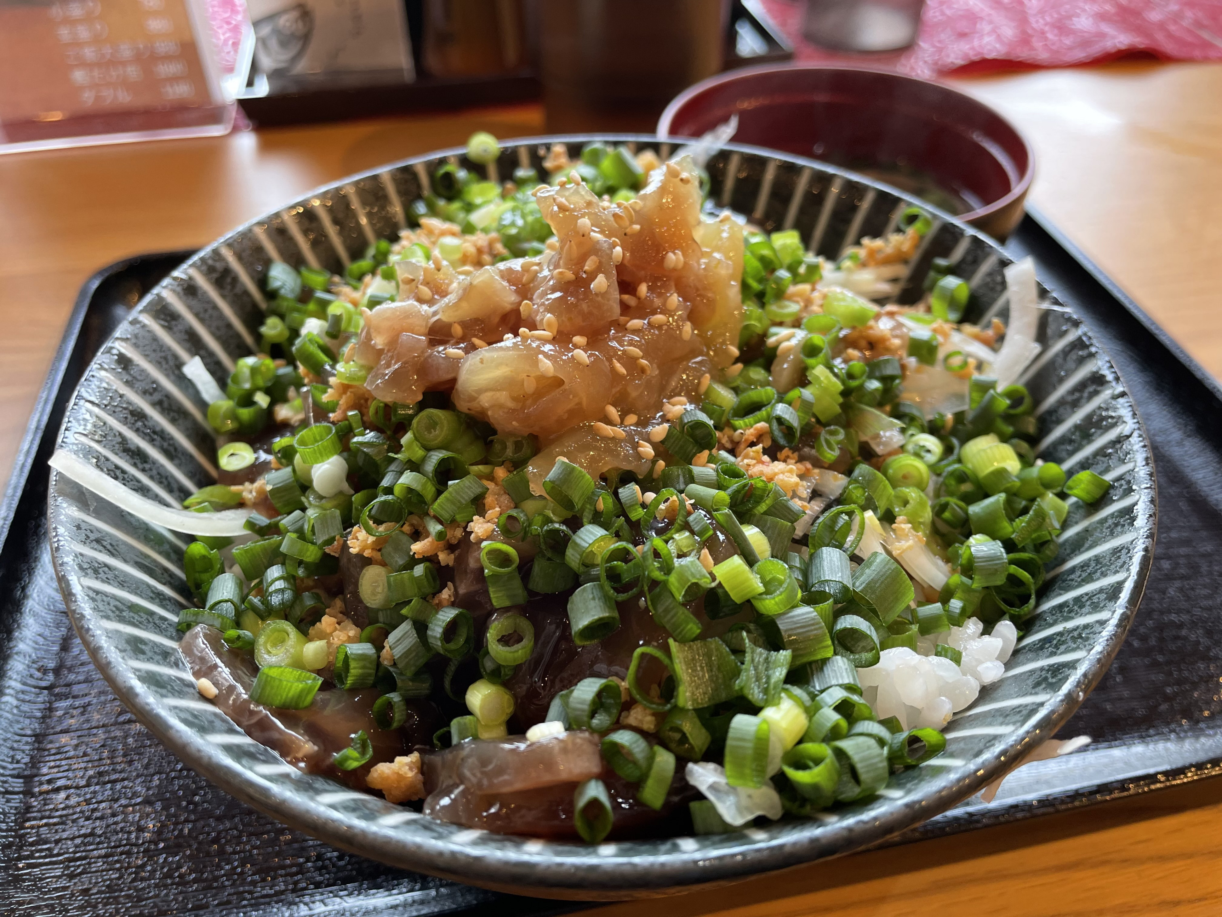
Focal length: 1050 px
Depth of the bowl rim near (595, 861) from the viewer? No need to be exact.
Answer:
15 centimeters.
